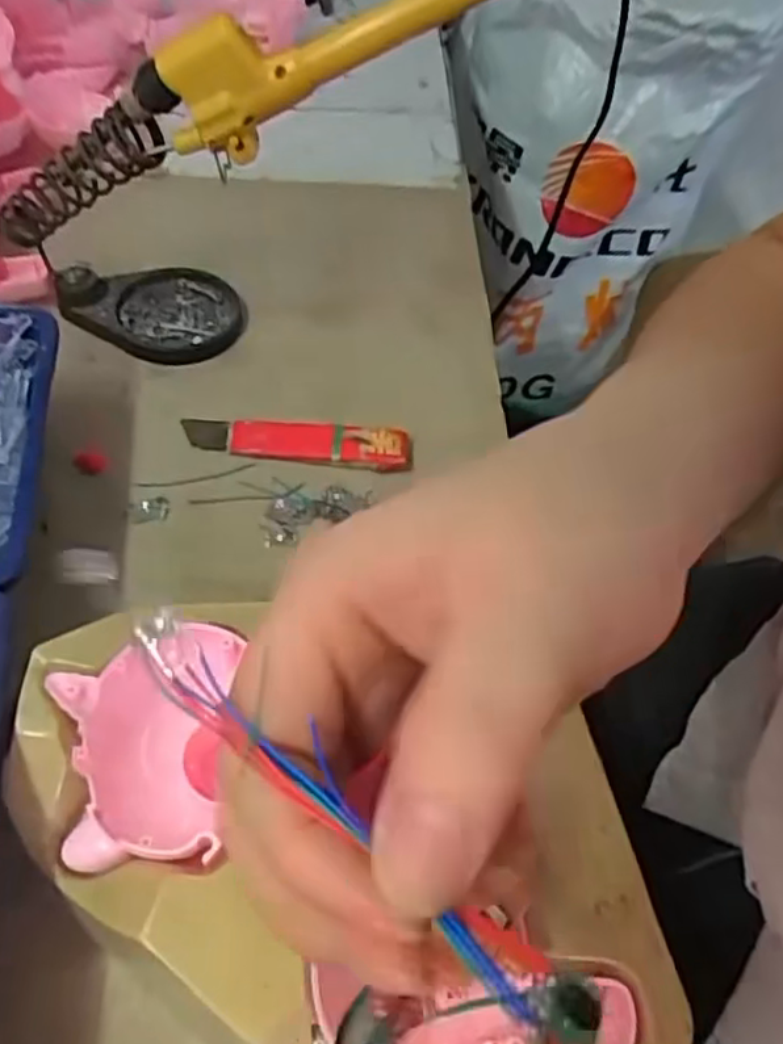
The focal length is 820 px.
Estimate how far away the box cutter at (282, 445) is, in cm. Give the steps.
Opposite edges: (186, 435), (412, 451)
True size across the line of sight ≈ 10.7 cm
Apparent size = √((412 − 186)² + (451 − 435)²) = 227 px
Distance = focal length × true size / apparent size = 820 × 10.7 / 227 = 38.7 cm
